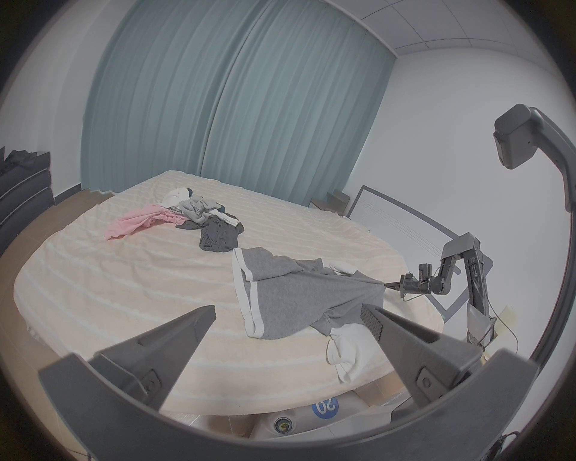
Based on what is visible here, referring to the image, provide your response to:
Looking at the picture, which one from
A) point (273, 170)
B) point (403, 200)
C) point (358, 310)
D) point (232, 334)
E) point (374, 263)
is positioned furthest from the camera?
point (273, 170)

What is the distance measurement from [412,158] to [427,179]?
0.276m

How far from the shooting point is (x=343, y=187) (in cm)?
202.2

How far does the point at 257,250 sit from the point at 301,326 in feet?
1.029

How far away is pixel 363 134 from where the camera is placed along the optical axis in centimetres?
166.8

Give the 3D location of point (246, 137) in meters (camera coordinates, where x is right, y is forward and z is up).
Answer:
(-0.394, 1.357, 0.905)

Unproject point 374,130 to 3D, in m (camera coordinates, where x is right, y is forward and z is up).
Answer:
(1.102, 1.587, 1.256)

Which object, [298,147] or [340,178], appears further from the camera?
[340,178]

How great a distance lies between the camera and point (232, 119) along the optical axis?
4.026 ft

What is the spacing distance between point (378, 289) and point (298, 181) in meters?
1.489

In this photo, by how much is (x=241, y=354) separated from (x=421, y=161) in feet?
5.631

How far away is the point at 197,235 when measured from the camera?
1.909 feet

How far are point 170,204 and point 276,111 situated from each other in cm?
135.4

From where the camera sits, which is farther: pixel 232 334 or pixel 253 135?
pixel 253 135

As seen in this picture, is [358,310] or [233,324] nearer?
[233,324]

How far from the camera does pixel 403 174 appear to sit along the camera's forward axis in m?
1.194

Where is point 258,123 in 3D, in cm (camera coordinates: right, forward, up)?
(-28.1, 131.6, 103.6)

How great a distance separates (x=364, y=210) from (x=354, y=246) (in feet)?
2.632

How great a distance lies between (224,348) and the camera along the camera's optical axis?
10.81 inches

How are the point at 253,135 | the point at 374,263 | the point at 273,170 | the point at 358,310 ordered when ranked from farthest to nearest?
the point at 273,170, the point at 253,135, the point at 374,263, the point at 358,310

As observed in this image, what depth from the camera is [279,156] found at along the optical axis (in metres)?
1.546

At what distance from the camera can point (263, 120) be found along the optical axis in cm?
131.5

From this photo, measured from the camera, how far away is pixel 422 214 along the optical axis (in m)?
0.966
